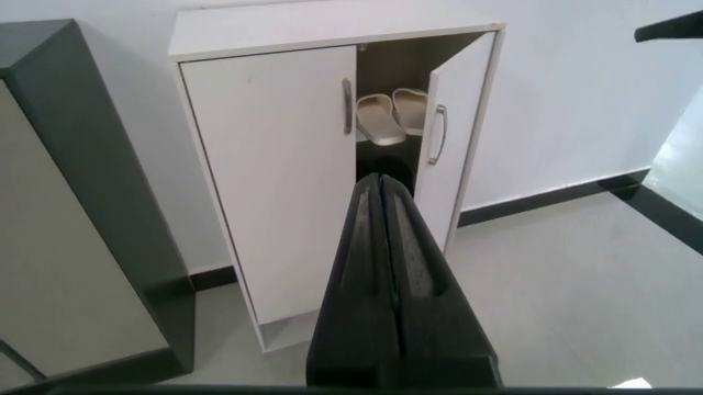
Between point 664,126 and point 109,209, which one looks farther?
point 664,126

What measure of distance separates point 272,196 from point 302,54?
25.1 centimetres

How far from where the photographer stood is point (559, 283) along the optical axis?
1149 mm

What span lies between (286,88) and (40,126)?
12.47 inches

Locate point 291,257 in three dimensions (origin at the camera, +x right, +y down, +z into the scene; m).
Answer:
(-0.119, 0.116, 0.760)

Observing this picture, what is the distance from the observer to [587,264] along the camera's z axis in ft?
3.948

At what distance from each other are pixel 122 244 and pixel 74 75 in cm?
29.1

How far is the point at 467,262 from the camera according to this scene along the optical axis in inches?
46.73

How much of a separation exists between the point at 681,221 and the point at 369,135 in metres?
1.400

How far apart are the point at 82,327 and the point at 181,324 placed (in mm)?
243

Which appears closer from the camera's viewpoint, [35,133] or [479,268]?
[35,133]

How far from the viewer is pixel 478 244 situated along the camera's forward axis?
1237 mm

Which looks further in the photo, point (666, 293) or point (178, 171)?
point (666, 293)

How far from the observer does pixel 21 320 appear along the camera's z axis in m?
0.655

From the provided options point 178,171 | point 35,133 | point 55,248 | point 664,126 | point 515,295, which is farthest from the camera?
point 664,126

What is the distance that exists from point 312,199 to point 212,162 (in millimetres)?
191

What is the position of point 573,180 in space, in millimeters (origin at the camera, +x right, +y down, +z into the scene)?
(892, -84, 1432)

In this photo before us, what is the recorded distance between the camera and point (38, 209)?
0.528 metres

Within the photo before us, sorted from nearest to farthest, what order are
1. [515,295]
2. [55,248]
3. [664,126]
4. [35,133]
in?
[35,133]
[55,248]
[515,295]
[664,126]

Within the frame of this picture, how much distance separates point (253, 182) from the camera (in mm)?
613

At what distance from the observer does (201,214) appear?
3.146ft

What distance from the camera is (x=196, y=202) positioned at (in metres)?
0.932

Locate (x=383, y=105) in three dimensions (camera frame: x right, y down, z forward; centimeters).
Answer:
(7.2, -19.7, 74.7)
